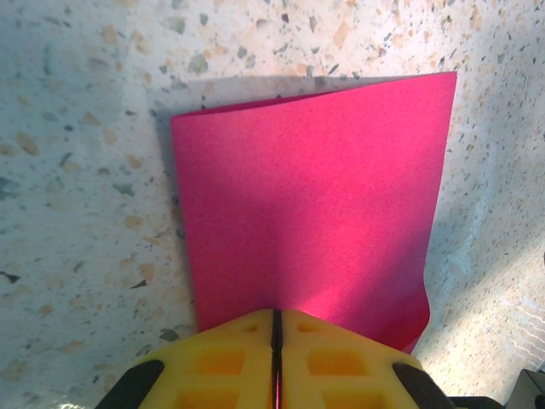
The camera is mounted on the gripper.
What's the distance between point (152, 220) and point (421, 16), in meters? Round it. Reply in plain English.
It's about 0.08 m.
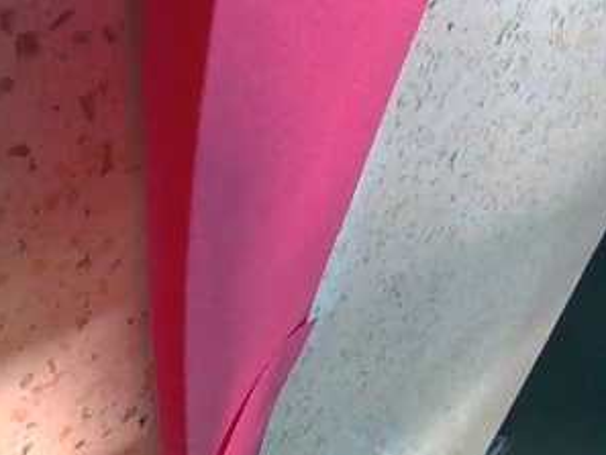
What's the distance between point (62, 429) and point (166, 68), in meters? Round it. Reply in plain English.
It's about 0.06 m.
